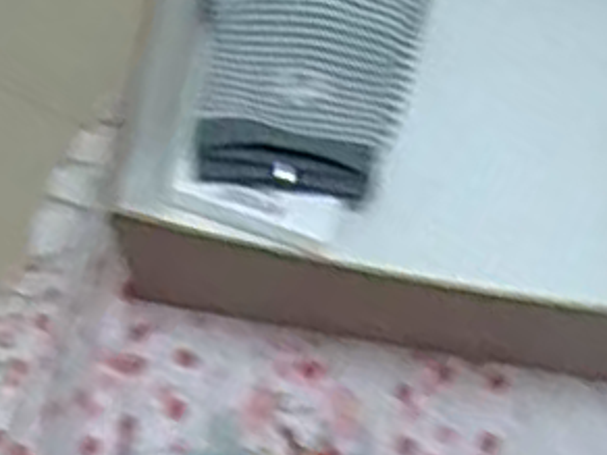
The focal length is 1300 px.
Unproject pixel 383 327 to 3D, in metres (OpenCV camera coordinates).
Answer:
(0.032, 0.040, 0.523)

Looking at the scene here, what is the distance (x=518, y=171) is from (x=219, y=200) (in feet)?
0.410

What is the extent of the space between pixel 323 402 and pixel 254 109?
4.70 inches

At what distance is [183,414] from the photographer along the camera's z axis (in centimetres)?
49.9

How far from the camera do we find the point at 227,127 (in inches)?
20.53

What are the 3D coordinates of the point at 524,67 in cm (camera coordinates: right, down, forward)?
(9.5, -6.9, 55.5)

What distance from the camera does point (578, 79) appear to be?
554 millimetres

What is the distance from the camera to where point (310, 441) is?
50.1cm

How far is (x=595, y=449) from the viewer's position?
1.661 ft

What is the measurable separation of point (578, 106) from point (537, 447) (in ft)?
0.478

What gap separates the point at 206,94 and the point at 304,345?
0.111m

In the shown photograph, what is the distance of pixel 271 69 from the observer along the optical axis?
532 mm

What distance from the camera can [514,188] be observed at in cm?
53.7

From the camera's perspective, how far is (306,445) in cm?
50.0

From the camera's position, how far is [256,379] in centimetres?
50.8

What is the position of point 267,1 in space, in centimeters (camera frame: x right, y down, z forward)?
(-1.5, -9.5, 54.1)

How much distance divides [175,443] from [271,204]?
0.100 metres
